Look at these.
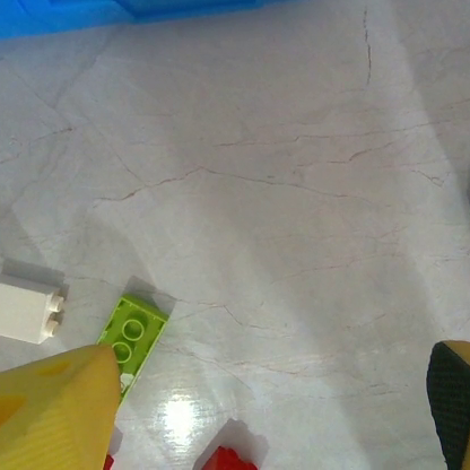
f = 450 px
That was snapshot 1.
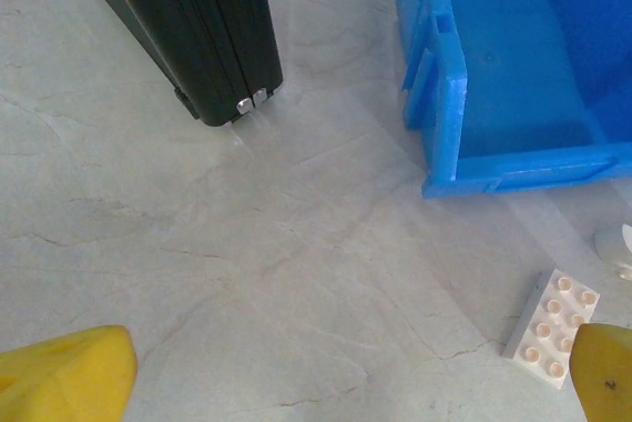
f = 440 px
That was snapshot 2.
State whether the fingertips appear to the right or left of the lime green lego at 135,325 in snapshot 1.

Right

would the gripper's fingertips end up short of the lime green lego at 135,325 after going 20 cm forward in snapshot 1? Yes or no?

No

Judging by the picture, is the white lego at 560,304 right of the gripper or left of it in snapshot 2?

Right

